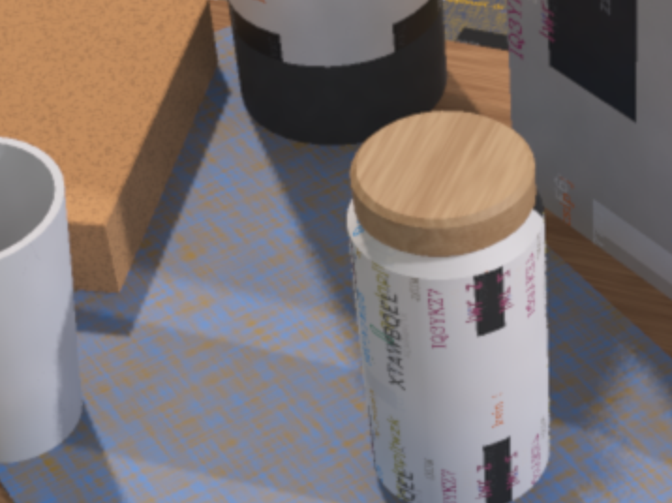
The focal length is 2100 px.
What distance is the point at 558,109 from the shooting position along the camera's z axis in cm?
78.0

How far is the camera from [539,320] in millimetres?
660

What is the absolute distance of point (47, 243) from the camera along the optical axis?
682 millimetres

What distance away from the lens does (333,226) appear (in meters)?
0.821

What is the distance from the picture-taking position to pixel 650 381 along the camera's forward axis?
29.18 inches

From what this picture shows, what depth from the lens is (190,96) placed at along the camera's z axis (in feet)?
2.861

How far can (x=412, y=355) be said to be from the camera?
65.0 cm

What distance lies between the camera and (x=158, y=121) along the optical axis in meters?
0.832
